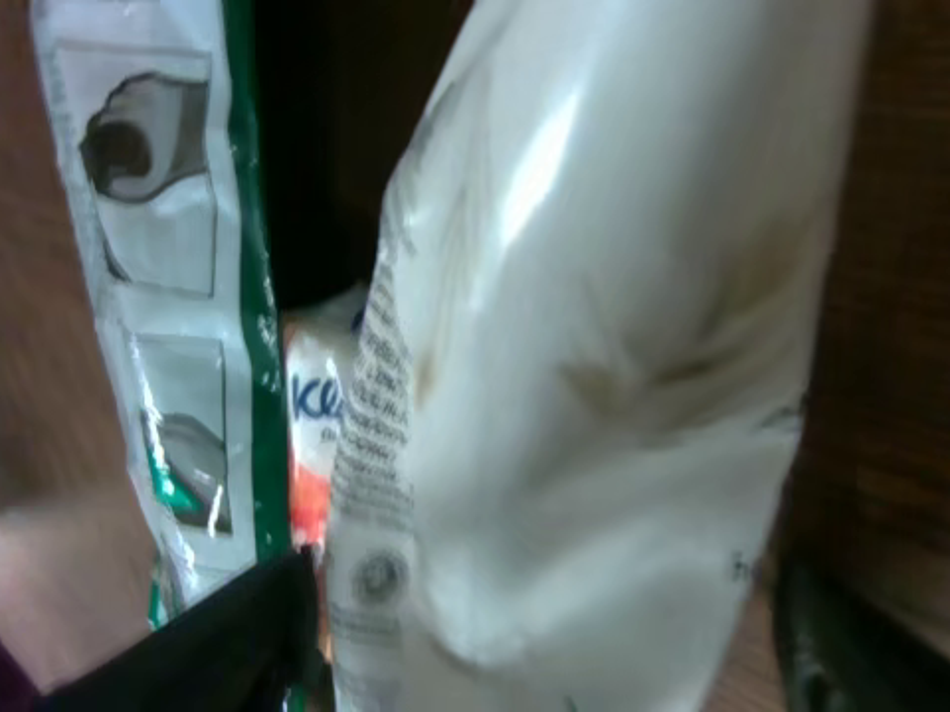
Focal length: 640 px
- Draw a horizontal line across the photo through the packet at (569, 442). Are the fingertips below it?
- Yes.
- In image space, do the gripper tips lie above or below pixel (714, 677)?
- The gripper tips appear above pixel (714, 677) in the image.
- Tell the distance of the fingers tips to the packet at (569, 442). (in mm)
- It's 34 millimeters.
